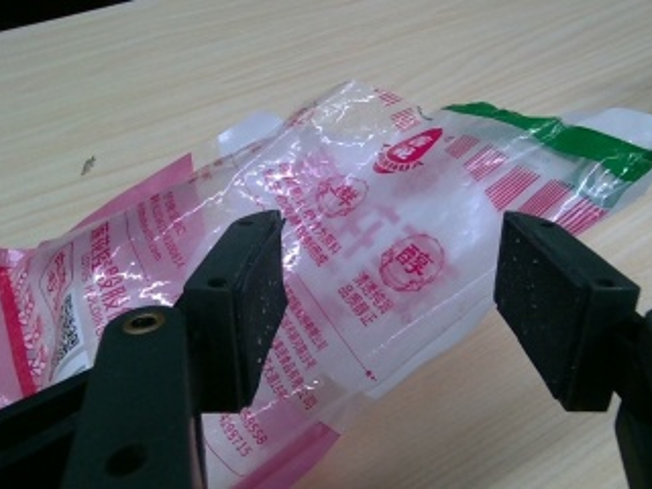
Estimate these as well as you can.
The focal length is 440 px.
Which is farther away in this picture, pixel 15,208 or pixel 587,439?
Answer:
pixel 15,208
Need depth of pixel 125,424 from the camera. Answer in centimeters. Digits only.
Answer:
5.5
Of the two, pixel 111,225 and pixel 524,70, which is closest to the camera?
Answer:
pixel 111,225
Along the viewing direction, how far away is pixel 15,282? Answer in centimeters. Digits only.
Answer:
19.4
